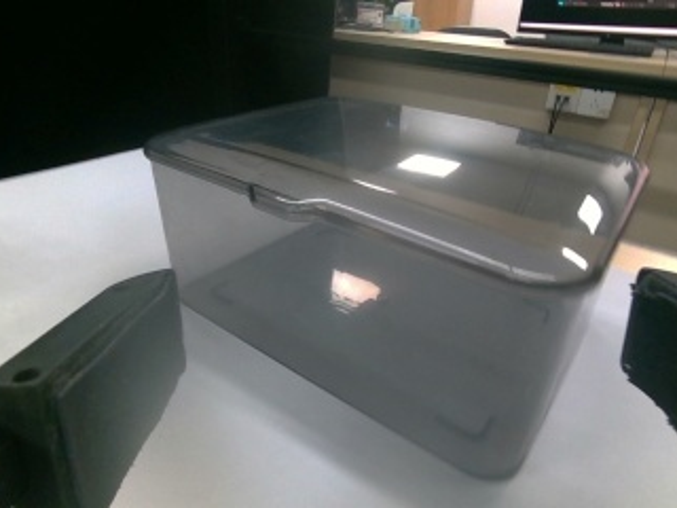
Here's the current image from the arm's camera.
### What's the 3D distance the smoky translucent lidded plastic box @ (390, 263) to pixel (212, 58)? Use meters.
1.47

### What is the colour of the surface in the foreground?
The surface in the foreground is white.

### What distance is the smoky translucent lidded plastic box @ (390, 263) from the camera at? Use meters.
0.17

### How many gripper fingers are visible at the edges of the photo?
Two gripper fingers are visible.

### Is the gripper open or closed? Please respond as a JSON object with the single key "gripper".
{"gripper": "open"}

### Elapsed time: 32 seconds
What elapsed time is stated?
The stated elapsed time is 32 seconds.

